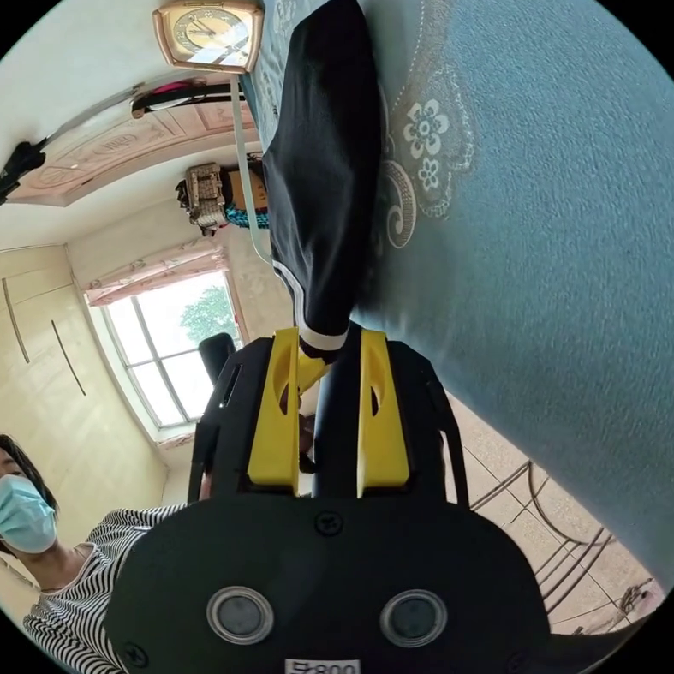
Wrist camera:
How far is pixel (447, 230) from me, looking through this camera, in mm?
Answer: 160 mm.
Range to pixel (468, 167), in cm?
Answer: 12.3 cm.
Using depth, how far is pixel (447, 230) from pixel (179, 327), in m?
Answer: 4.951 m.
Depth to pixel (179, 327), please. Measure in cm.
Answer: 402.4 cm.
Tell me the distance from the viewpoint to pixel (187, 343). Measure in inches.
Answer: 165.8 in.
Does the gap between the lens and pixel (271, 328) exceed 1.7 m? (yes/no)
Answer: Yes.
